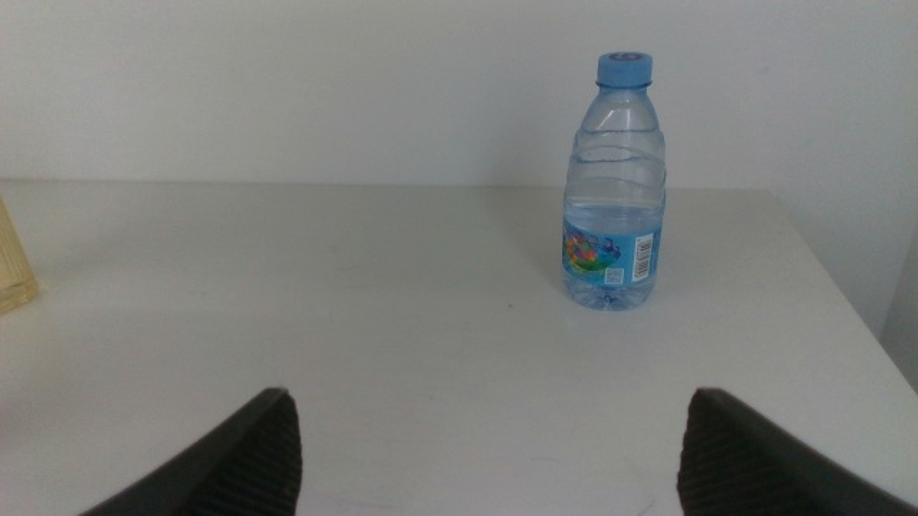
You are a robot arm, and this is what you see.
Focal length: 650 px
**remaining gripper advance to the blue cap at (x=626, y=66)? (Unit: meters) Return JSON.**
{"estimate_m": 0.290}

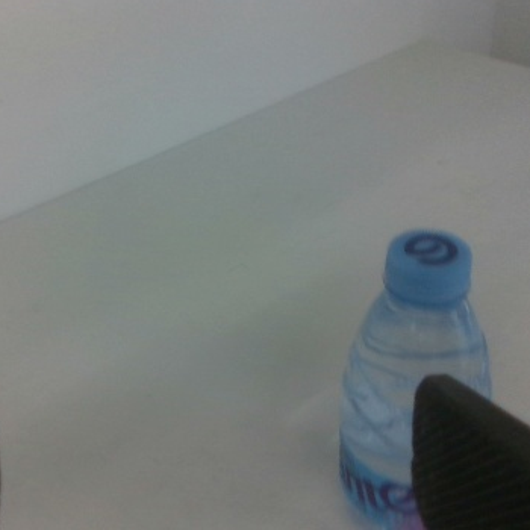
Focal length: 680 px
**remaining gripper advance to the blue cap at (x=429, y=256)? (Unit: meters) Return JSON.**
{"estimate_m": 0.141}

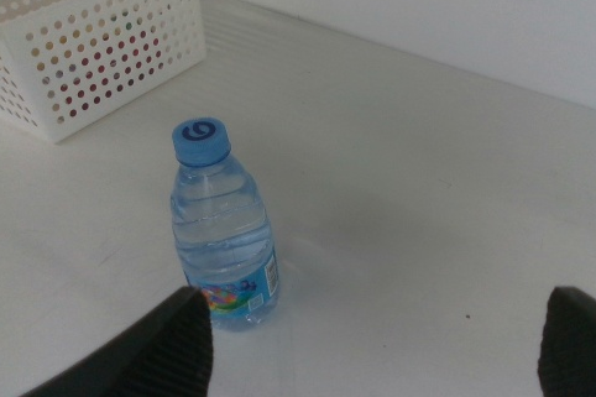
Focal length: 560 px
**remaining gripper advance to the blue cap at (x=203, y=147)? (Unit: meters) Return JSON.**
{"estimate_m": 0.199}

